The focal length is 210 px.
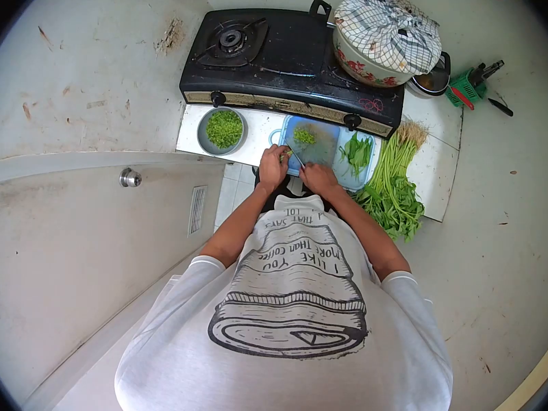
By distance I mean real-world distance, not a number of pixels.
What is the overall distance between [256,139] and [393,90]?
477 mm

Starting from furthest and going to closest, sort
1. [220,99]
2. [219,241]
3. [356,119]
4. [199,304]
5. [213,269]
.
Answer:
[220,99] > [356,119] > [219,241] > [213,269] > [199,304]

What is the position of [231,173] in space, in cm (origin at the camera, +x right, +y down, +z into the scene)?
(-32.5, -24.3, 156.6)

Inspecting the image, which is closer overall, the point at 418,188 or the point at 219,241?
the point at 219,241

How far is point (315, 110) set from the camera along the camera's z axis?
22.76 inches

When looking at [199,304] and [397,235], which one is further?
[397,235]

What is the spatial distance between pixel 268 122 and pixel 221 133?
157 millimetres

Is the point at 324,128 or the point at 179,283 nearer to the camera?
the point at 179,283

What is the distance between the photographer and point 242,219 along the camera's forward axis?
1.537 feet

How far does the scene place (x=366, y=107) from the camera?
0.512m

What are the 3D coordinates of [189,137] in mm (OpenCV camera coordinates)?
(-317, -256, 721)

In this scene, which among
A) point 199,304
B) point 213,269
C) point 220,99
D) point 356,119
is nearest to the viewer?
point 199,304

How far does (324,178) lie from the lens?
22.11 inches

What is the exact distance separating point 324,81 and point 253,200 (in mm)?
391

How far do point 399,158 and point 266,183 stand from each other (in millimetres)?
442

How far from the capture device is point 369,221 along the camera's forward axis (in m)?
0.438

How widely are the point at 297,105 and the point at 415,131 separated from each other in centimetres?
41.1

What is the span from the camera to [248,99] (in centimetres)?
59.5

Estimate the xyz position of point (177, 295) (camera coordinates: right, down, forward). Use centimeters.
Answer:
(-14.0, 12.8, 26.0)

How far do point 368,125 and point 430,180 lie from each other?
33.2 cm

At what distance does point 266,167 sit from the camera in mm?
581

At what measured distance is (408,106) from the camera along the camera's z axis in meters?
0.583

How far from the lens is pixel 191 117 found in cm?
70.1
